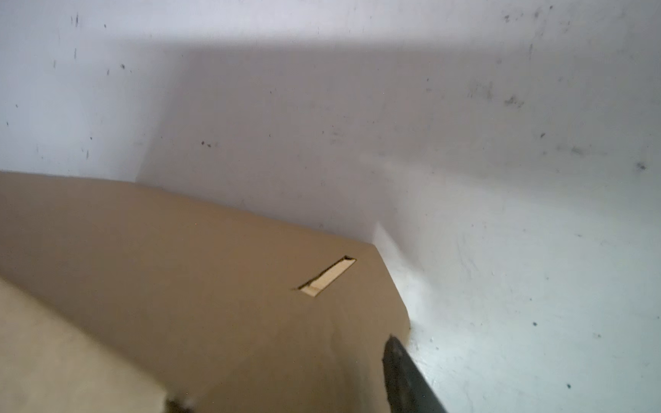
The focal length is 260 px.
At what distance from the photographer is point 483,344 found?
0.631 ft

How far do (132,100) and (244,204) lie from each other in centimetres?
18.2

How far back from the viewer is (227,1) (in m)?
0.252

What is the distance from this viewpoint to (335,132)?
22.2cm

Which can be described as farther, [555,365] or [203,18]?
[203,18]

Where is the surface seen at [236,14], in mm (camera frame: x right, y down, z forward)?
(-91, -174, 249)

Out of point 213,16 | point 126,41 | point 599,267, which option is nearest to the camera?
point 599,267

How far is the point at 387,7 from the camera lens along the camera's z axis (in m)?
0.207

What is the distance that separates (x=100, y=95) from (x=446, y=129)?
0.385m

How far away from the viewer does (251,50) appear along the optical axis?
0.802 feet

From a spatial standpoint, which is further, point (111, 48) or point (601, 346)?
point (111, 48)

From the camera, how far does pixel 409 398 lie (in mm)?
67

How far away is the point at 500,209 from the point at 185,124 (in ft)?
0.985

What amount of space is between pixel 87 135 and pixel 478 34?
1.400ft

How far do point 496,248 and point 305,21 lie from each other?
236mm

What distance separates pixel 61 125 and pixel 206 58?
23.0cm

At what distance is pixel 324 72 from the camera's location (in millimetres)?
224

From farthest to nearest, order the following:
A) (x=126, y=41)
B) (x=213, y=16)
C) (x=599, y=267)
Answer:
(x=126, y=41) → (x=213, y=16) → (x=599, y=267)

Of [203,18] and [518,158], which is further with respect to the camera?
[203,18]

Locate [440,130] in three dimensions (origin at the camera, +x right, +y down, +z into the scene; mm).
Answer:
(85, -54, 197)

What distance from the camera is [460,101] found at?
19.3cm

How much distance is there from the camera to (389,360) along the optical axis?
8.6 centimetres

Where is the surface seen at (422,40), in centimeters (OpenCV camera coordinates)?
(7.2, -12.2, 19.9)
